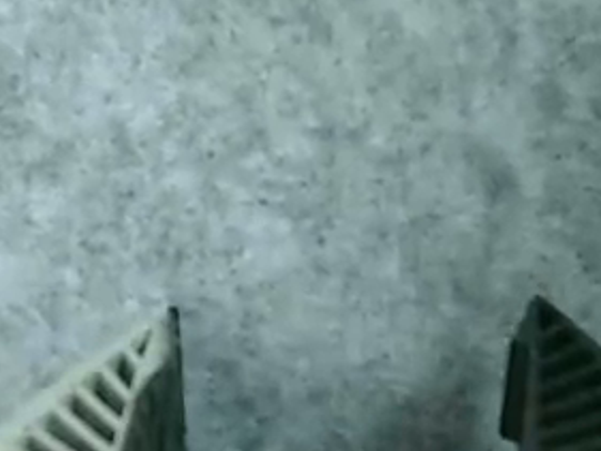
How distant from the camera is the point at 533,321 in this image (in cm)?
11.4

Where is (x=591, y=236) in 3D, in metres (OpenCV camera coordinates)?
(0.037, 0.001, 0.124)

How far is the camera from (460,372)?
0.12m

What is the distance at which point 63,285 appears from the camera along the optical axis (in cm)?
11.2

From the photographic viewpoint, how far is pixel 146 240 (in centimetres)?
11.3

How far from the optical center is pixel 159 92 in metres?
0.11

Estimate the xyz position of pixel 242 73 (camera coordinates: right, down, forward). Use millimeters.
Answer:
(-7, -18, 113)

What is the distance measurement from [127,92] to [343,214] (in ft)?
0.10

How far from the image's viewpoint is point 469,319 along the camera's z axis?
12.2 centimetres

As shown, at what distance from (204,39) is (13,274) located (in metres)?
0.04

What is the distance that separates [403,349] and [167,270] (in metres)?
0.03

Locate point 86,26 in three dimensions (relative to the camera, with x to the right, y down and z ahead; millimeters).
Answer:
(-24, -22, 109)

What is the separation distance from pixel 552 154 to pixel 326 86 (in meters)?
0.03

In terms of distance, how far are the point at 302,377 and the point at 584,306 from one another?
3.8 cm

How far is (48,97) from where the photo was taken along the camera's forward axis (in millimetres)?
109

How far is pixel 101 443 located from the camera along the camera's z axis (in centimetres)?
9.7

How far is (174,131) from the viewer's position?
112mm
